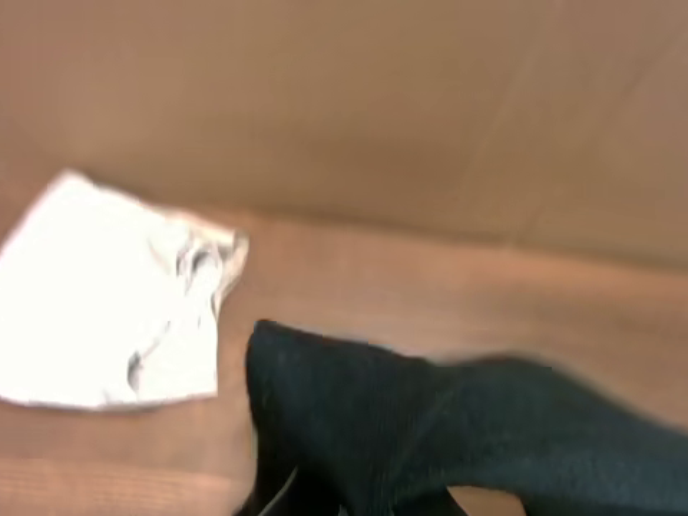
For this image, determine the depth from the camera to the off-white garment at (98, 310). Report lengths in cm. I'd estimate 57.5 cm.
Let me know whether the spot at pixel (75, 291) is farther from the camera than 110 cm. No.
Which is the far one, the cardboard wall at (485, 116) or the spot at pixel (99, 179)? Probably the spot at pixel (99, 179).
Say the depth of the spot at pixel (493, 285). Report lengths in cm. That's 71.5 cm.
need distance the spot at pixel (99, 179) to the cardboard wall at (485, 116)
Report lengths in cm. approx 55.1 cm
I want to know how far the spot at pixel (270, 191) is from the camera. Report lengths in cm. About 69.6 cm.
